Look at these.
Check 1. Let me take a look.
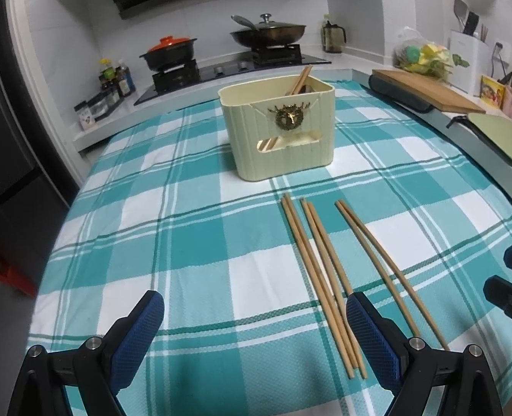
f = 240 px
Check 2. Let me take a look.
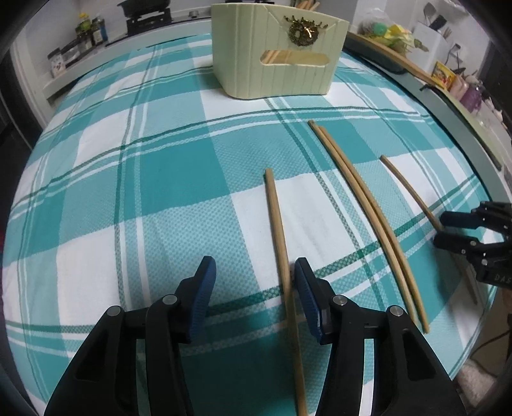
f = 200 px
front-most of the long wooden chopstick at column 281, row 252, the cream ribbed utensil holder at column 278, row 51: the long wooden chopstick
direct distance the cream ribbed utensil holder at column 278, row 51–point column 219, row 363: 284 millimeters
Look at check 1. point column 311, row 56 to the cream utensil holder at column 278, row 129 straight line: 847 millimeters
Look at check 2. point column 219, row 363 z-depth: 92 millimeters
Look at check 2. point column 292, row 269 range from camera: 124 millimeters
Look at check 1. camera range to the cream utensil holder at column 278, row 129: 308 millimeters
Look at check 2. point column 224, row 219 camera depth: 139 millimeters
